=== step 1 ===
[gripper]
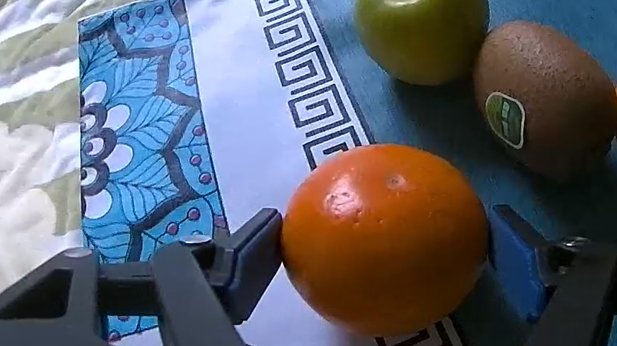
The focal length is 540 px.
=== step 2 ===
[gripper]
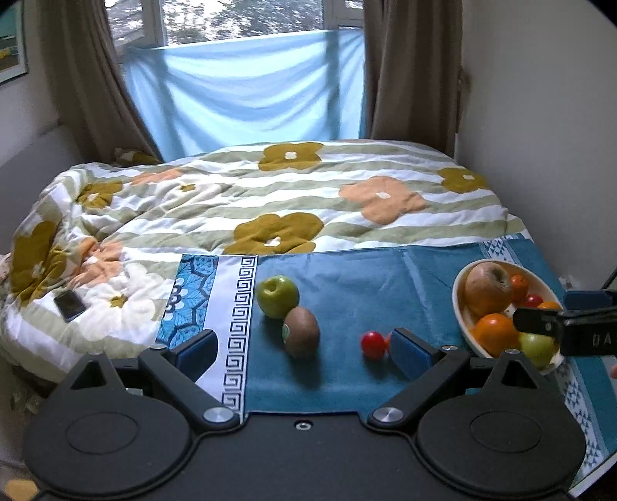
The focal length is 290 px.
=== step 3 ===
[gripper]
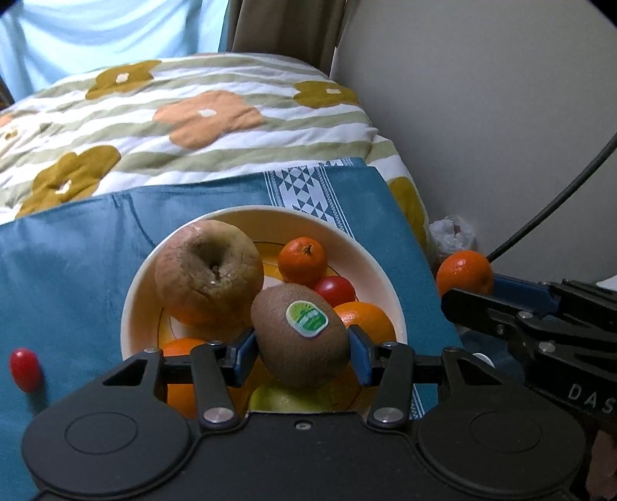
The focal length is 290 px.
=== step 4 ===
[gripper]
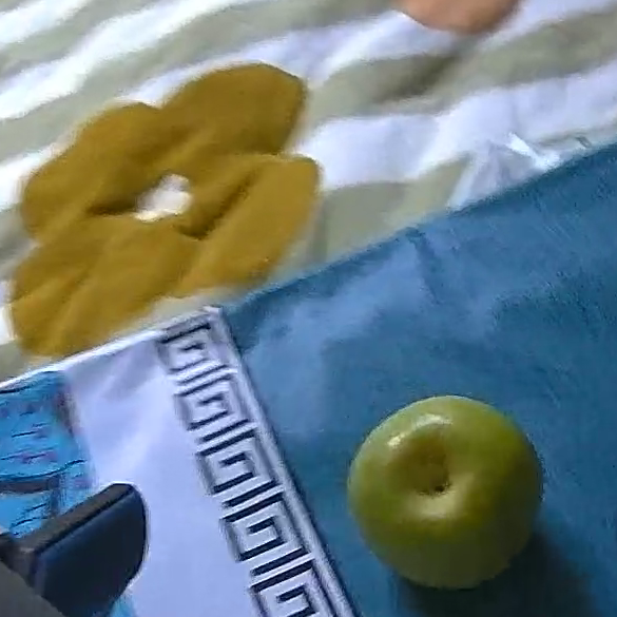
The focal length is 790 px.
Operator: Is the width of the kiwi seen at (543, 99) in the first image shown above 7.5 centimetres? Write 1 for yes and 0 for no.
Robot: 0
